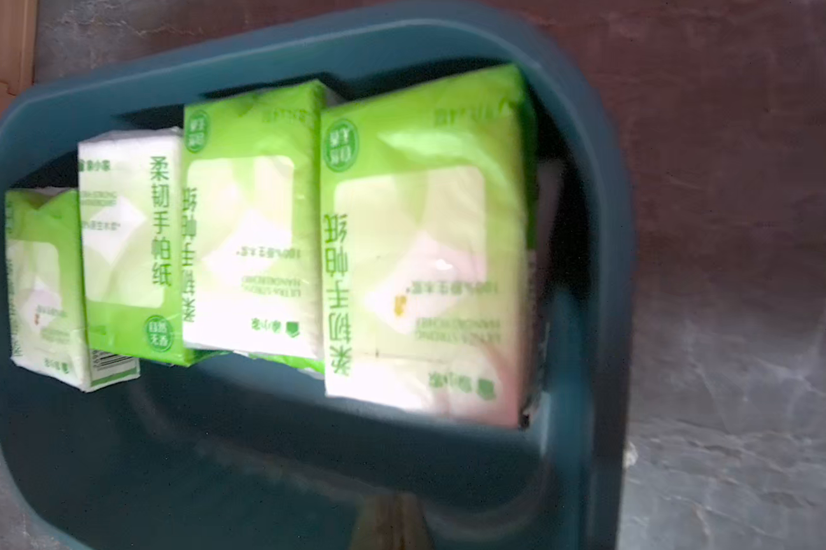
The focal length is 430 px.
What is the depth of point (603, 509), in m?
0.085
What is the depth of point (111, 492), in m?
0.188
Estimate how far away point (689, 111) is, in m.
0.128
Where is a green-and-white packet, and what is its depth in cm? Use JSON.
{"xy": [49, 348], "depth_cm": 17.2}
